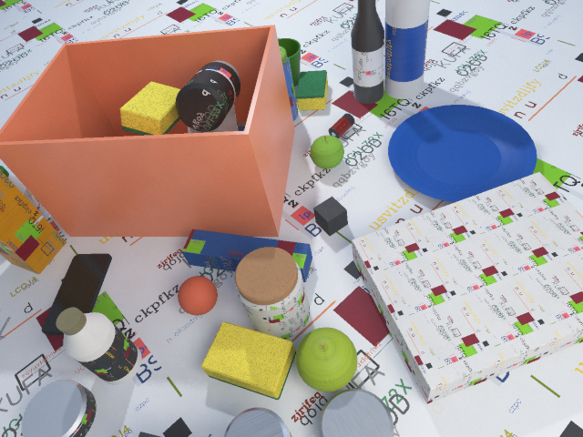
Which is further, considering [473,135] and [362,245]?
[473,135]

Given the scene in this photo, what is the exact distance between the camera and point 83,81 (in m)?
0.847

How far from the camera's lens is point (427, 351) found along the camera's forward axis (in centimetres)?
53.9

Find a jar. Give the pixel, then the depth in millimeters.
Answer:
[272, 291], 552 millimeters

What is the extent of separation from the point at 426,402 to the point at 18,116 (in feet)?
2.305

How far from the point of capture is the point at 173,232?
77.0 cm

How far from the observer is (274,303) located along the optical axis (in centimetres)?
55.7

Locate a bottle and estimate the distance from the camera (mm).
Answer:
(99,345), 557 mm

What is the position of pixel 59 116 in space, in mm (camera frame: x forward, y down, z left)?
(783, -175, 396)

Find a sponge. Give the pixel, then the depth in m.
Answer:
(150, 110), 0.685 m

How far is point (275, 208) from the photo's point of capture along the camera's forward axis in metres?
0.727

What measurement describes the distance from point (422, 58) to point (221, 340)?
0.621m

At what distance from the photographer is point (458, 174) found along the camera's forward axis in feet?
2.511

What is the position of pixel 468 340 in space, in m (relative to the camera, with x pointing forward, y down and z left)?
(0.540, 0.144, -0.209)

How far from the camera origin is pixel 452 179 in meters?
0.760

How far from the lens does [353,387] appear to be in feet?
1.902

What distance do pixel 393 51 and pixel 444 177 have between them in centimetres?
26.1

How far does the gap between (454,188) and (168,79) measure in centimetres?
53.7

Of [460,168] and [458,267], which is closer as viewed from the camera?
[458,267]

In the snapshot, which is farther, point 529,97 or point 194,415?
point 529,97
